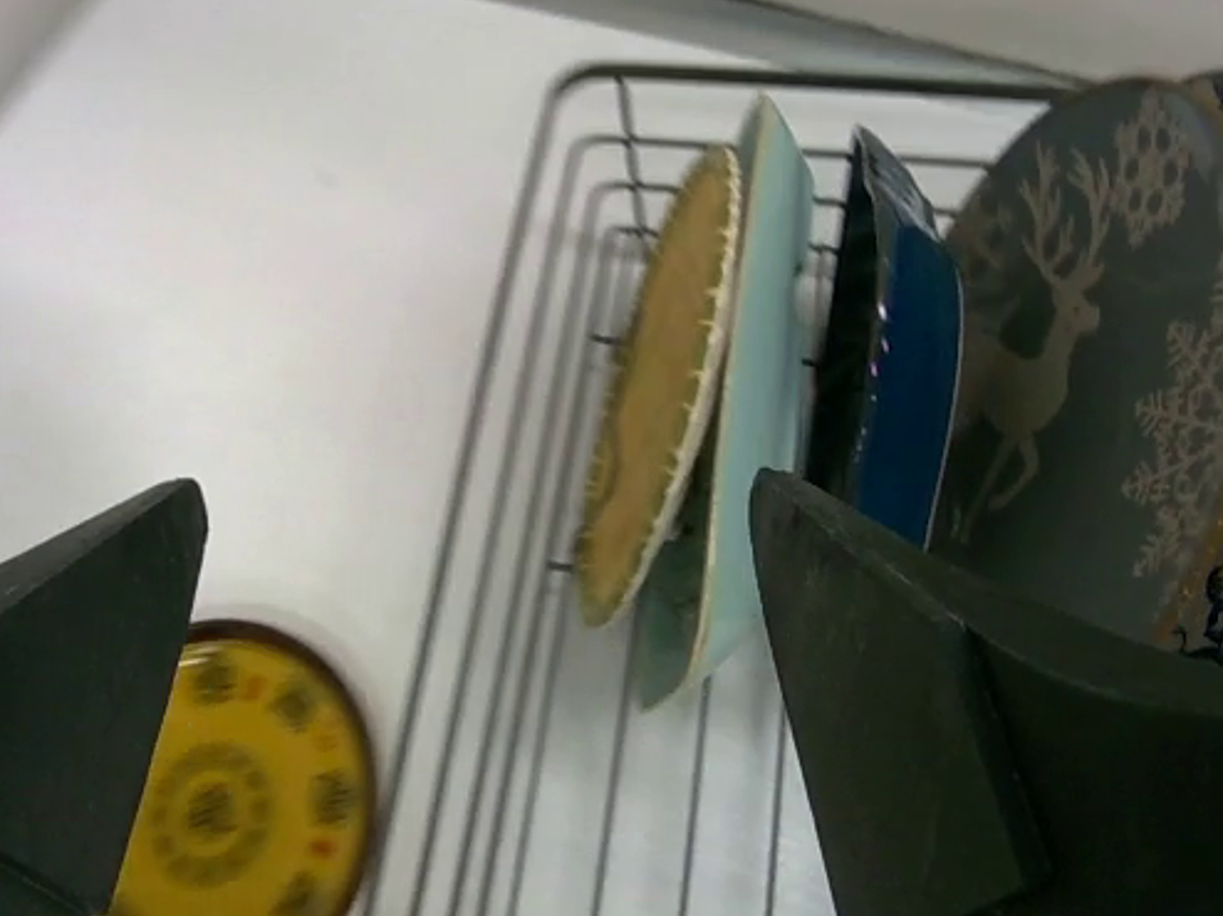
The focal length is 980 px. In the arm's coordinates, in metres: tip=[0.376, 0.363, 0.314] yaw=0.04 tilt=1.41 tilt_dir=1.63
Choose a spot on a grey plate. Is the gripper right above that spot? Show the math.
Grey plate: pixel (1088, 345)
Where the gripper would land: (605, 778)
Offset right in the picture ~ 0.166 m
Offset up in the picture ~ 0.101 m
Picture right, in the arm's axes = (cos(yaw), sin(yaw)) = (cos(0.04), sin(0.04)) = (0.999, 0.040)
Picture up, in the arm's axes = (-sin(yaw), cos(yaw)) = (-0.040, 0.999)
Move = offset right * picture right + offset up * picture up = 0.166 * (0.999, 0.040) + 0.101 * (-0.040, 0.999) = (0.162, 0.108) m
Goal = tip + move = (0.376, 0.363) + (0.162, 0.108) = (0.538, 0.471) m
Length of the move = sqrt(0.162**2 + 0.108**2) = 0.195 m
Lined up (within 0.02 m)? 0.195 >= 0.02, so no
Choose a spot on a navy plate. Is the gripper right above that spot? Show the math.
Navy plate: pixel (904, 367)
Where the gripper would land: (605, 778)
Offset right in the picture ~ 0.105 m
Offset up in the picture ~ 0.090 m
Picture right, in the arm's axes = (cos(yaw), sin(yaw)) = (cos(0.04), sin(0.04)) = (0.999, 0.040)
Picture up, in the arm's axes = (-sin(yaw), cos(yaw)) = (-0.040, 0.999)
Move = offset right * picture right + offset up * picture up = 0.105 * (0.999, 0.040) + 0.090 * (-0.040, 0.999) = (0.101, 0.094) m
Goal = tip + move = (0.376, 0.363) + (0.101, 0.094) = (0.477, 0.457) m
Length of the move = sqrt(0.101**2 + 0.094**2) = 0.138 m
Lined up (within 0.02 m)? 0.138 >= 0.02, so no
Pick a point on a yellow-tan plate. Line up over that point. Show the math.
Yellow-tan plate: pixel (657, 394)
Where the gripper would land: (605, 778)
Offset right in the picture ~ 0.032 m
Offset up in the picture ~ 0.103 m
Picture right, in the arm's axes = (cos(yaw), sin(yaw)) = (cos(0.04), sin(0.04)) = (0.999, 0.040)
Picture up, in the arm's axes = (-sin(yaw), cos(yaw)) = (-0.040, 0.999)
Move = offset right * picture right + offset up * picture up = 0.032 * (0.999, 0.040) + 0.103 * (-0.040, 0.999) = (0.028, 0.104) m
Goal = tip + move = (0.376, 0.363) + (0.028, 0.104) = (0.404, 0.467) m
Length of the move = sqrt(0.028**2 + 0.104**2) = 0.108 m
Already lined up (within 0.02 m)? 0.108 >= 0.02, so no
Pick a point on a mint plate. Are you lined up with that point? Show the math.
Mint plate: pixel (766, 318)
Where the gripper would land: (605, 778)
Offset right in the picture ~ 0.066 m
Offset up in the picture ~ 0.108 m
Picture right, in the arm's axes = (cos(yaw), sin(yaw)) = (cos(0.04), sin(0.04)) = (0.999, 0.040)
Picture up, in the arm's axes = (-sin(yaw), cos(yaw)) = (-0.040, 0.999)
Move = offset right * picture right + offset up * picture up = 0.066 * (0.999, 0.040) + 0.108 * (-0.040, 0.999) = (0.062, 0.111) m
Goal = tip + move = (0.376, 0.363) + (0.062, 0.111) = (0.438, 0.474) m
Length of the move = sqrt(0.062**2 + 0.111**2) = 0.127 m
Lined up (within 0.02 m)? 0.127 >= 0.02, so no
